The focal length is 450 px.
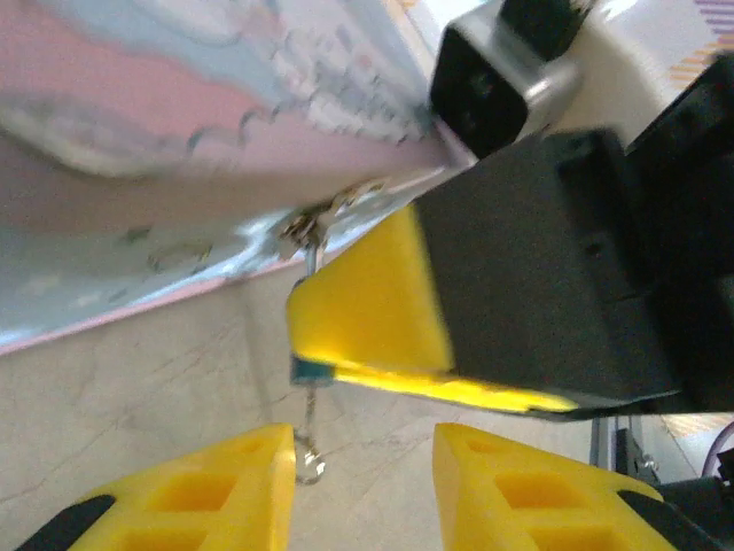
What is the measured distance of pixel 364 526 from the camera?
0.155 m

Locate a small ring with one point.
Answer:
(306,462)

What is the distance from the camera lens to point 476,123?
0.509 feet

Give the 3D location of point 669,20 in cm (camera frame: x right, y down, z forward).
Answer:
(34.9, -29.0, 50.4)

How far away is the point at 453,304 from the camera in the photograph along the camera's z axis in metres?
0.086

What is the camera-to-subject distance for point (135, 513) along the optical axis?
0.060 meters

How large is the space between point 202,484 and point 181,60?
6.8cm

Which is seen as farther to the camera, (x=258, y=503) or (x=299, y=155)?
(x=299, y=155)

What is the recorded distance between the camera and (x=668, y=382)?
91 millimetres

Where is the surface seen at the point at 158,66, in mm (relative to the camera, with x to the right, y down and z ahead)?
(-30, -31, 66)

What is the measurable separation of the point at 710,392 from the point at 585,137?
0.060 meters

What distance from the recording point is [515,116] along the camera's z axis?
139 mm

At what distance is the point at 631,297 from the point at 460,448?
50mm

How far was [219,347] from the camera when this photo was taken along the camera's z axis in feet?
0.473

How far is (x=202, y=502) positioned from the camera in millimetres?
73

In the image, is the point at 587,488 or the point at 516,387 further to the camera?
the point at 516,387

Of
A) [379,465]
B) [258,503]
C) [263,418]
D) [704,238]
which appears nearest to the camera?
[258,503]

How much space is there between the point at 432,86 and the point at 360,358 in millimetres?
113
